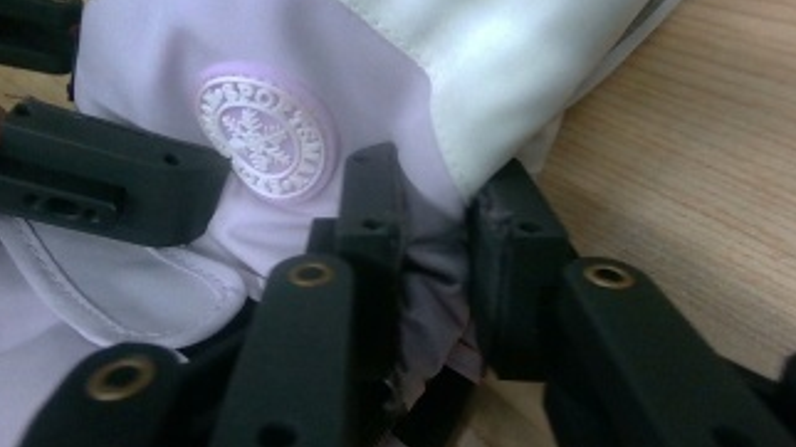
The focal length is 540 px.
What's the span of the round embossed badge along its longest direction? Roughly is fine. 3 cm
